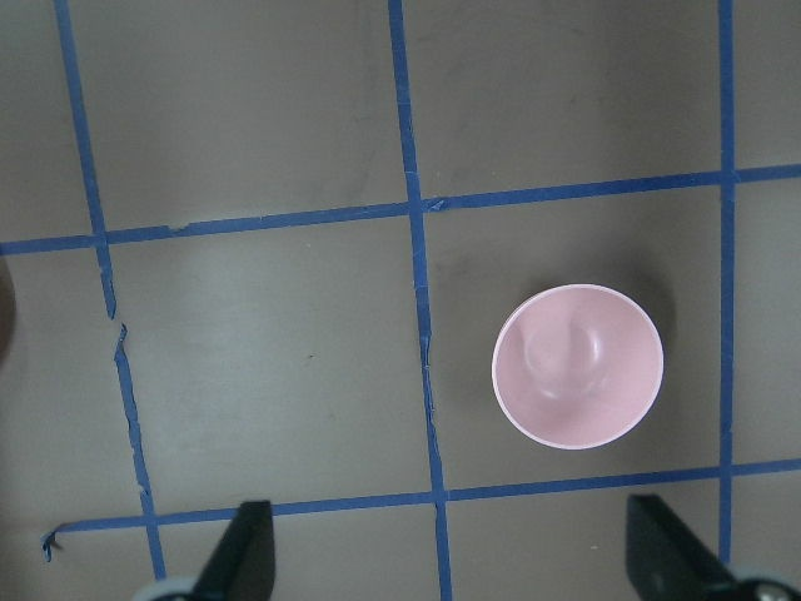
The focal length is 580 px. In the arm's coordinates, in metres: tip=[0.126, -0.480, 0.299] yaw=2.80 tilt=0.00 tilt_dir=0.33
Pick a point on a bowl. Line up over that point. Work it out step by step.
Bowl: pixel (577, 357)
Going straight down, the gripper lands at: (423, 334)
Error right in the image ≈ 0.122 m
Error up in the image ≈ -0.020 m
Image right, in the arm's axes = (cos(yaw), sin(yaw)) = (cos(2.80), sin(2.80)) = (-0.942, 0.335)
Image up, in the arm's axes = (-sin(yaw), cos(yaw)) = (-0.335, -0.942)
Move = error right * image right + error up * image up = 0.122 * (-0.942, 0.335) + (-0.020) * (-0.335, -0.942) = (-0.108, 0.060) m
New position = tip + move = (0.126, -0.480) + (-0.108, 0.060) = (0.018, -0.420) m
Length of the move = sqrt((-0.108)^2 + 0.060^2) = 0.124 m
Lined up before moving (within 0.02 m)? 0.124 >= 0.02, so no
